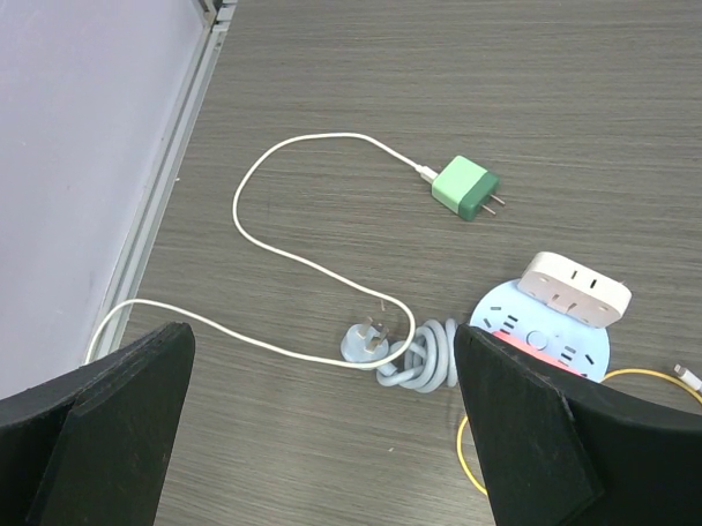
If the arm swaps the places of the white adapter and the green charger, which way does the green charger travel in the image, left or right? right
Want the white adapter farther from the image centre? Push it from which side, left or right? left
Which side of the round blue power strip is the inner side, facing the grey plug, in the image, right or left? left
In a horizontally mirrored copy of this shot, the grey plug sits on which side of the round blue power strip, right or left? right
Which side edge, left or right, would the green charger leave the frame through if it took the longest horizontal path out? left
